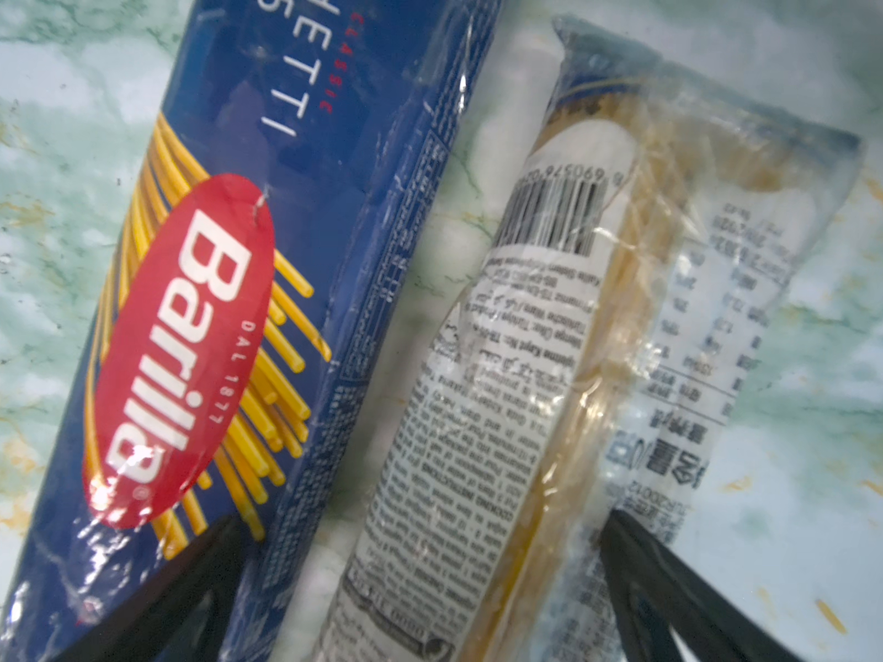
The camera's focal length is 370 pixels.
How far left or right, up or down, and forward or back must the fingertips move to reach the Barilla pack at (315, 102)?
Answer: 2.3 cm to the left, 9.3 cm up and 4.0 cm forward.
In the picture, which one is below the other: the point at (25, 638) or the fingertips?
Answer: The point at (25, 638) appears below the fingertips in the picture.
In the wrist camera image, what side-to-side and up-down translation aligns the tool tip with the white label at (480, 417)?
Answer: Approximately 1.7 cm to the right and 2.9 cm up.
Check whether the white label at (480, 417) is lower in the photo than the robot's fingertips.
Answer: No.
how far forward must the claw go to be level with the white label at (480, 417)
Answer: The white label at (480, 417) is 0.9 cm ahead.
